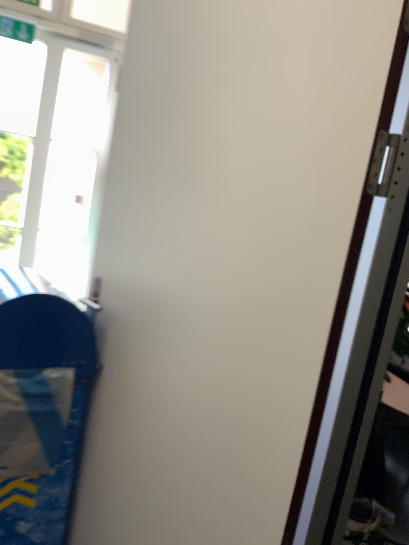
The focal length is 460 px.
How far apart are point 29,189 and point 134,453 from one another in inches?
125

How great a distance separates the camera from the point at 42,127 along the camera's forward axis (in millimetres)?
3938

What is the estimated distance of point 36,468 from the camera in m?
1.44

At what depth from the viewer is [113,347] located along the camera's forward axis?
4.74ft

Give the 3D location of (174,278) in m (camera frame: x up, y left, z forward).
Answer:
(-0.02, 0.08, 1.23)

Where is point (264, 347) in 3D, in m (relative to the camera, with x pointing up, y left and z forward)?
(-0.17, -0.13, 1.00)

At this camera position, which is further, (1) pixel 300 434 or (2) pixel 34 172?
(2) pixel 34 172

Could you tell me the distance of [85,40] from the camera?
3887 mm

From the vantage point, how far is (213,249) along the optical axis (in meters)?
1.13

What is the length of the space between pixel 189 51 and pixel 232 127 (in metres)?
0.30

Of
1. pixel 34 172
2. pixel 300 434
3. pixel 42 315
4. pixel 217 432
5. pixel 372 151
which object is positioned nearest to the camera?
pixel 372 151

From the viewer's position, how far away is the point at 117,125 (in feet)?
4.86

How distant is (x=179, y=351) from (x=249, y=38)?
78 centimetres

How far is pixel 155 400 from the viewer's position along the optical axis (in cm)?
127

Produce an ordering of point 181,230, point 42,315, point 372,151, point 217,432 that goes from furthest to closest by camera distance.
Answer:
point 42,315
point 181,230
point 217,432
point 372,151

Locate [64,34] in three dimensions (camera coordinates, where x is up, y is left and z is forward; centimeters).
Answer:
(196, 117, 382)

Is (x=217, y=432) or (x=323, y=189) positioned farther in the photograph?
(x=217, y=432)

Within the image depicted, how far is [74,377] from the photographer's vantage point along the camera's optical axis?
56.9 inches

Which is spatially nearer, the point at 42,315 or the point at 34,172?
the point at 42,315

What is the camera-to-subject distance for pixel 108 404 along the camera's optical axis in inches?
57.1

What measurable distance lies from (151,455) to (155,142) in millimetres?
881

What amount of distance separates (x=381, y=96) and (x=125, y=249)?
33.1 inches

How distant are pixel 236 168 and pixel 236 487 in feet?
2.41
